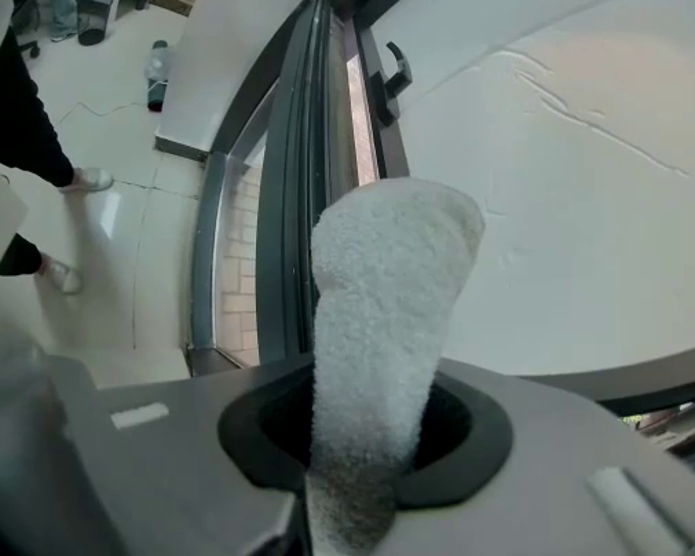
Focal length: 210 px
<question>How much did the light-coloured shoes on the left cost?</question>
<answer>The photo can't tell us what the shoes cost.</answer>
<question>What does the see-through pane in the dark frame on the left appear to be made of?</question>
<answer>Glass</answer>
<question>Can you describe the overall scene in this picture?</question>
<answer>The view looks down past a grey device with a dark opening, from which a pale, fuzzy-textured piece sticks out. Behind it are a dark-framed window or door with a handle and a large white surface. On the left, someone in dark trousers and light shoes stands on a shiny, pale tiled floor.</answer>
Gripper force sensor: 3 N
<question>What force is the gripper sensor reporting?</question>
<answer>3 N</answer>
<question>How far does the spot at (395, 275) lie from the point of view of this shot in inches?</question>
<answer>It's roughly 2.7 inches from the lens.</answer>
